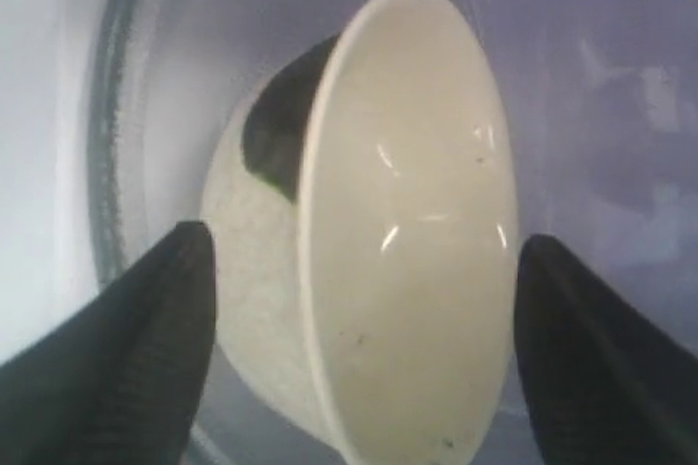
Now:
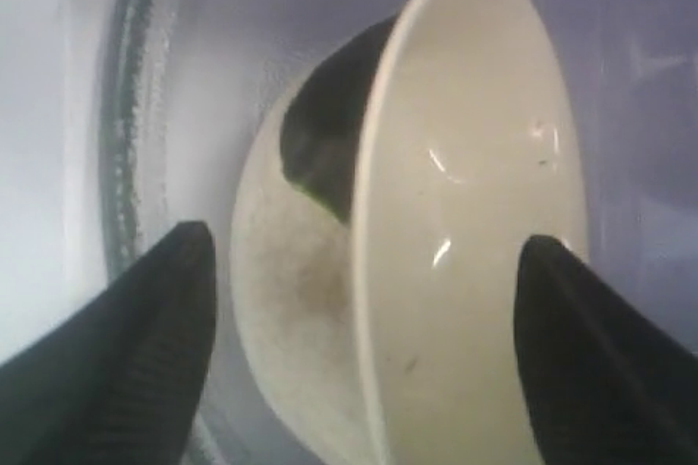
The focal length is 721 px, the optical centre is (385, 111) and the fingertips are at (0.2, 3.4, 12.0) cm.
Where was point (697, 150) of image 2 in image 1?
[642, 155]
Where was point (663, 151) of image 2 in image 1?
[611, 156]
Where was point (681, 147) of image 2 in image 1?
[628, 152]
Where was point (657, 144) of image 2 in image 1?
[606, 149]
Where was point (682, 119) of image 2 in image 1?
[627, 126]
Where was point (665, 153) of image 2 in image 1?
[613, 157]
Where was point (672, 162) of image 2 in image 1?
[620, 165]
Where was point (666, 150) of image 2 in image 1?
[614, 154]
